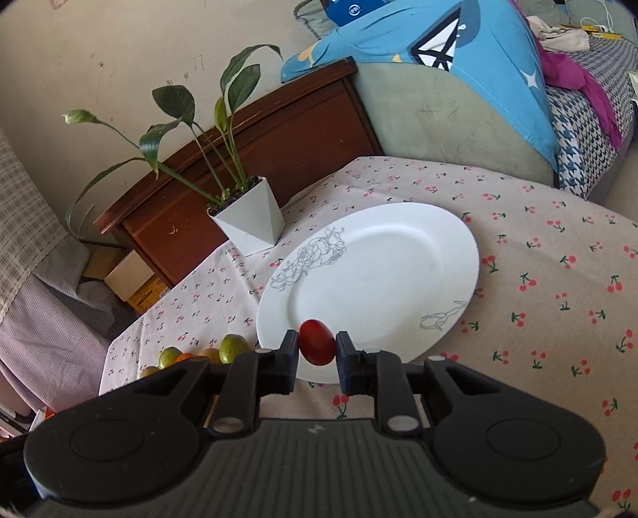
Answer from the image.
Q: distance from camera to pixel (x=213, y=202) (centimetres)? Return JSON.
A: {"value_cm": 39.3}
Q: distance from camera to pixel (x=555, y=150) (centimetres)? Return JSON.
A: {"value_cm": 24.8}
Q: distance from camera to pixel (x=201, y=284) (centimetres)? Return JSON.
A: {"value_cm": 42.4}
